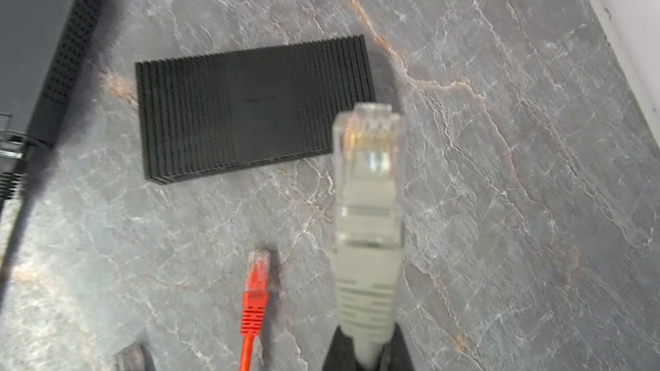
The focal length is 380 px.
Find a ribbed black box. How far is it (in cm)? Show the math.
Location: (240, 109)
Edges: (140, 124), (374, 95)
Size in pixels = sqrt((374 - 140)**2 + (124 - 95)**2) = 236 px
Physical size ~ 13.8 cm
Distance = focal length * physical size / size in pixels = 380 * 13.8 / 236 = 22.2 cm
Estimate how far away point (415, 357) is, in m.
0.237
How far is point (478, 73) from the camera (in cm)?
28.5
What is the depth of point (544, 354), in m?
0.250
